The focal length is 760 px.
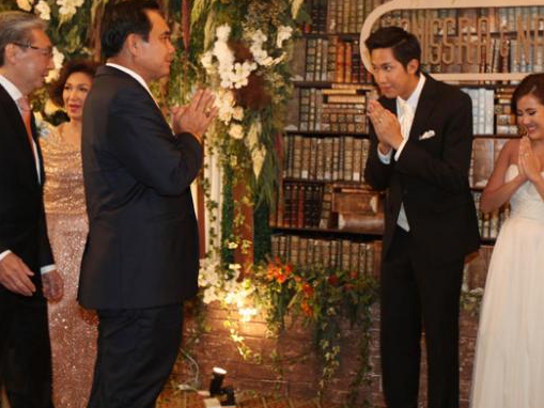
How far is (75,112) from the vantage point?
3289 millimetres

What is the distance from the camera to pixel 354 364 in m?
3.99

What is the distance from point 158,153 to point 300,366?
2.27 meters

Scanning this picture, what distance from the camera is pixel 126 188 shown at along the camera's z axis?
2.17 meters

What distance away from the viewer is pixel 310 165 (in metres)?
5.63

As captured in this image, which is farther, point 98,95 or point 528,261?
point 528,261

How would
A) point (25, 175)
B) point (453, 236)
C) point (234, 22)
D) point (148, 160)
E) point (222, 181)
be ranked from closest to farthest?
point (148, 160)
point (25, 175)
point (453, 236)
point (234, 22)
point (222, 181)

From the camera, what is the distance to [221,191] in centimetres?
563

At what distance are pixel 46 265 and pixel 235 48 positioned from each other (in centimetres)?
148

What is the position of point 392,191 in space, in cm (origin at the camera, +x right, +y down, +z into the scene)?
(51, -5, 322)

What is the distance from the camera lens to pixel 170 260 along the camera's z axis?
2.19 m

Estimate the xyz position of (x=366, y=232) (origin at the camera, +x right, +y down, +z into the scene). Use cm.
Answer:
(67, 20, 538)

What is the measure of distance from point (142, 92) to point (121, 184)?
0.89ft

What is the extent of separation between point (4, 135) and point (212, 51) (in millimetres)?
1416

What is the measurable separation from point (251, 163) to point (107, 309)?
1.86 meters

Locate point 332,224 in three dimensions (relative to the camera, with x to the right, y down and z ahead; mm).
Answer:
(451, 154, 5603)

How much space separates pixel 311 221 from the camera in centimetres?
564

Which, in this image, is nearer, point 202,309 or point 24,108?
point 24,108

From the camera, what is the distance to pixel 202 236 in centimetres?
482

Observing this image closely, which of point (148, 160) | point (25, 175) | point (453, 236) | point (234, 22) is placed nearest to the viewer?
point (148, 160)

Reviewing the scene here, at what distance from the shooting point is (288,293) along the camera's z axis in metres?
4.08

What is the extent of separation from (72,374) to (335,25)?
10.8 ft

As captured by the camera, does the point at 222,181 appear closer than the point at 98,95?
No
